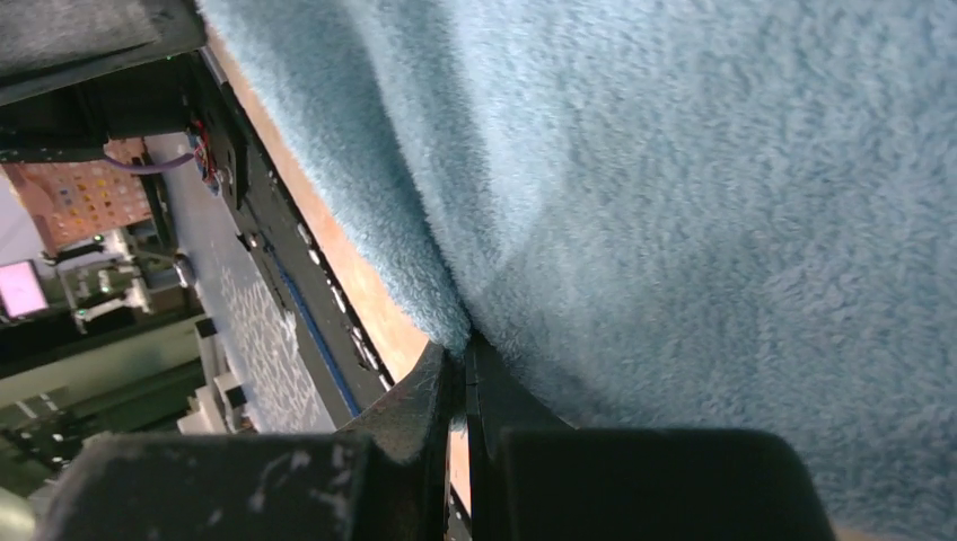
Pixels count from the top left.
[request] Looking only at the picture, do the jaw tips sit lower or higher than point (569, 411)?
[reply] higher
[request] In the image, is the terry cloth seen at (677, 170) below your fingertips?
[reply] no
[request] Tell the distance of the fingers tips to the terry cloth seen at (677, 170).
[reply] 8.4 centimeters
